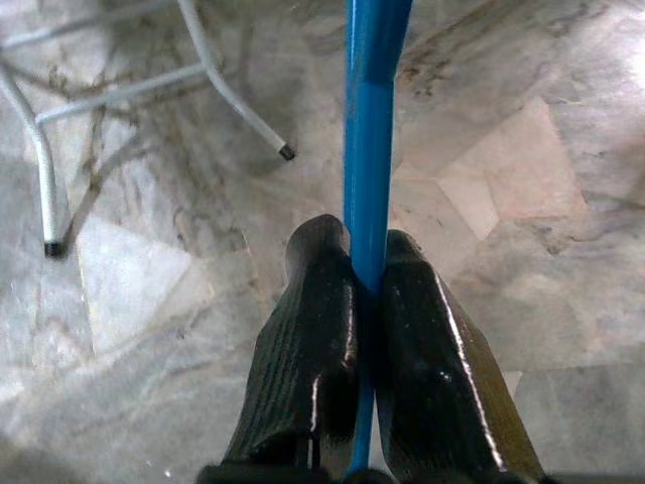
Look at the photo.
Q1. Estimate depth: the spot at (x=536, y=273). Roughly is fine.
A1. ~813 mm.

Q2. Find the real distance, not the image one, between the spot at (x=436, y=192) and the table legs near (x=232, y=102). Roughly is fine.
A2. ~463 mm.

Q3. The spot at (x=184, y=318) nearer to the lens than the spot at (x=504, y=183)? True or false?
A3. True.

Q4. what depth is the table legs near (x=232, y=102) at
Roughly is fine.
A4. ~838 mm.

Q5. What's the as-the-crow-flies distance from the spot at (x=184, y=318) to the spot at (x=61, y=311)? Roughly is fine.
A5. ~218 mm.

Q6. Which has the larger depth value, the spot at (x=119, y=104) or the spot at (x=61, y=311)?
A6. The spot at (x=119, y=104).

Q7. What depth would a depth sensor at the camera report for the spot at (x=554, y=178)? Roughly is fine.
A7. ~904 mm.

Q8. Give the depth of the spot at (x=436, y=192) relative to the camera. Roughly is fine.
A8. ~872 mm.

